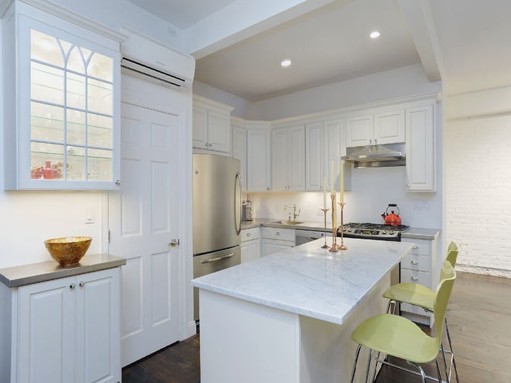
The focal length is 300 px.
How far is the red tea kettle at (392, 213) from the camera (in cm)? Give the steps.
Opposite edges: (391, 203), (391, 226)
True size ≈ 28.2 cm
Apparent size = 226 - 203 = 23 px
Depth = focal length * true size / apparent size = 300 * 28.2 / 23 = 367.8 cm
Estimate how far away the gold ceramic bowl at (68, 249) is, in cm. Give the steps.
Opposite edges: (44, 244), (92, 239)
True size ≈ 30.3 cm
Apparent size = sqrt((92 - 44)^2 + (244 - 239)^2) = 48 px
Depth = focal length * true size / apparent size = 300 * 30.3 / 48 = 189.4 cm
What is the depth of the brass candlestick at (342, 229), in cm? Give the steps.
Opposite edges: (342, 202), (342, 250)
True size ≈ 34.9 cm
Apparent size = 250 - 202 = 48 px
Depth = focal length * true size / apparent size = 300 * 34.9 / 48 = 218.1 cm
